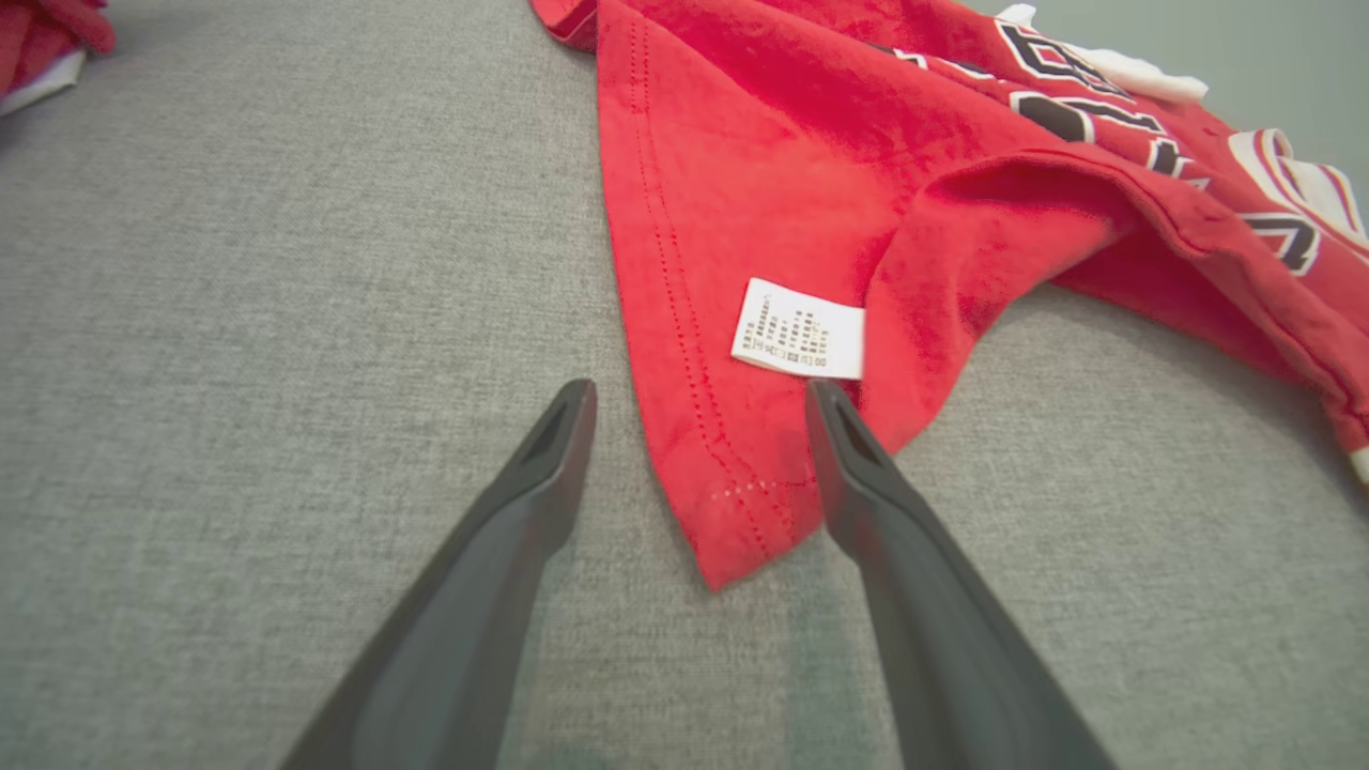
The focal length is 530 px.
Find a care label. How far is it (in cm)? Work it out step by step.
Position in the image: (800, 328)
Endpoints: (740, 317), (862, 352)
Size in the image = √((862 − 740)² + (352 − 317)²) = 127 px
True size ≈ 3.1 cm
Depth = focal length × true size / size in the image = 530 × 3.1 / 127 = 12.9 cm
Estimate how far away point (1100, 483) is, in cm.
12.3
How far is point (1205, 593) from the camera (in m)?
0.112
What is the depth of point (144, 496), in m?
0.089
